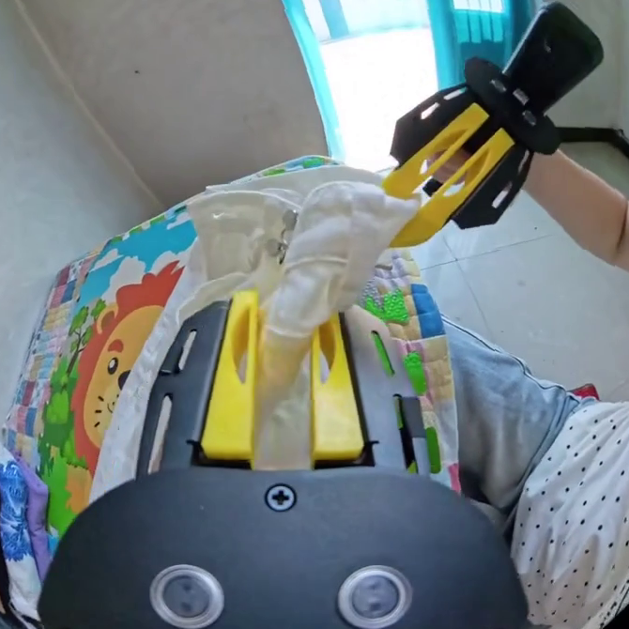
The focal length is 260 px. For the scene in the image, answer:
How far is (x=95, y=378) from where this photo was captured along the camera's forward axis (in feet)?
1.79

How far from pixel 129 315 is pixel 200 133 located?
168.4 cm

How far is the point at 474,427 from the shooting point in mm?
506

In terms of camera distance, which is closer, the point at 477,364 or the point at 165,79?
the point at 477,364

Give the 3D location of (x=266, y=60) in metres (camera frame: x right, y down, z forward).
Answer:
(-0.267, -1.587, 1.169)

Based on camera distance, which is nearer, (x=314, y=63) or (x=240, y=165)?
(x=314, y=63)

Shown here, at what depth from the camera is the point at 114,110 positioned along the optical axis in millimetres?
1210

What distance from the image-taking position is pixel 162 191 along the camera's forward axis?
1948 mm

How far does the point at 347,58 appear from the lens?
1.32 m

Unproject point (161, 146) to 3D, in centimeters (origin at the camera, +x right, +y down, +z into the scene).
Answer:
(-118.7, -129.6, 158.7)

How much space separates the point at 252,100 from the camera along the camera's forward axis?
1.41m

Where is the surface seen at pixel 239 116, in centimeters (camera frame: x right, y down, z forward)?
(-50.6, -138.8, 149.9)

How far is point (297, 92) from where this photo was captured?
139.8 cm

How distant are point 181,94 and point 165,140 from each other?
41.1 cm

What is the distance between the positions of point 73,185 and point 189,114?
3.117ft

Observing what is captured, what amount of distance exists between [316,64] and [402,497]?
2.04 meters

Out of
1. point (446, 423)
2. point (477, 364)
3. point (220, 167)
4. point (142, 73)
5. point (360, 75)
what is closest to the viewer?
point (446, 423)

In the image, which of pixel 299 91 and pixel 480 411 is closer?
pixel 480 411

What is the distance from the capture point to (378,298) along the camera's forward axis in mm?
449

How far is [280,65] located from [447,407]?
6.409ft

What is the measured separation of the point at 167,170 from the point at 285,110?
43.32 inches

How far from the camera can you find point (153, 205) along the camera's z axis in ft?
6.45

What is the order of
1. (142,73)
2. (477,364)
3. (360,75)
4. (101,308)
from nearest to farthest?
(477,364) → (101,308) → (142,73) → (360,75)
